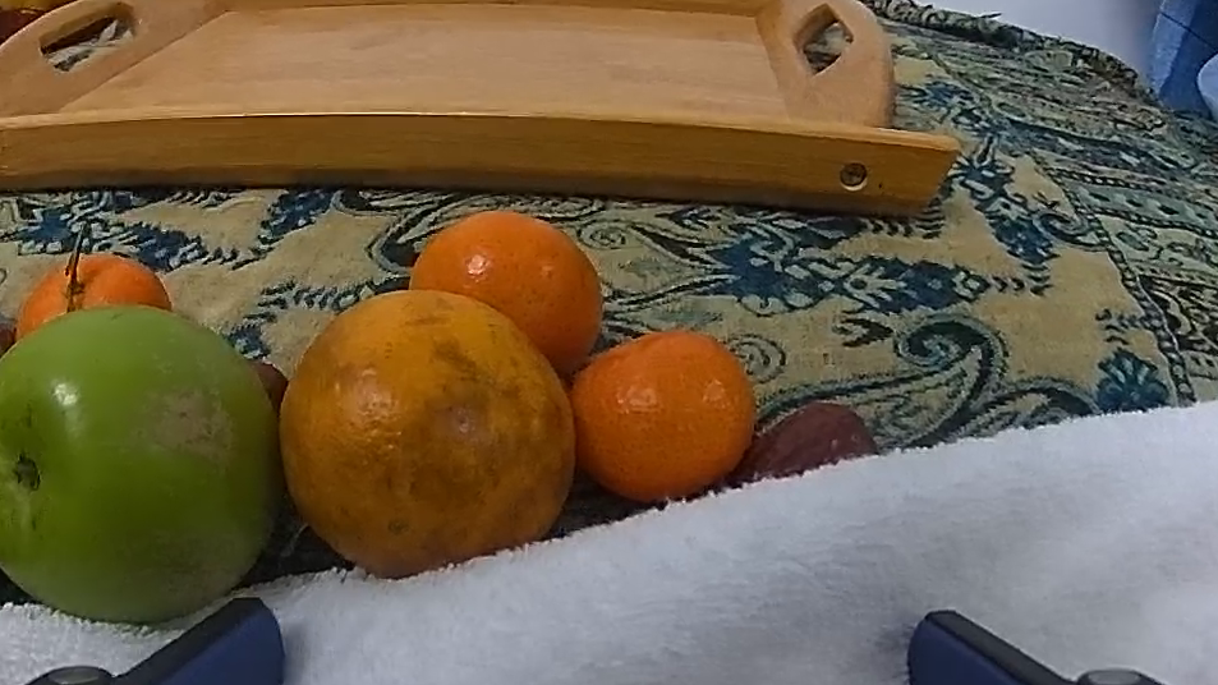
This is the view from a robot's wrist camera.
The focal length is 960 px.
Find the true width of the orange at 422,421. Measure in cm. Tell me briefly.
Probably around 4.9 cm.

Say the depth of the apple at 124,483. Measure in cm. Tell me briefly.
13.3 cm from the camera.

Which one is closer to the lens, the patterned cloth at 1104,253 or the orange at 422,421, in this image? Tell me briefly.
Looks like the orange.

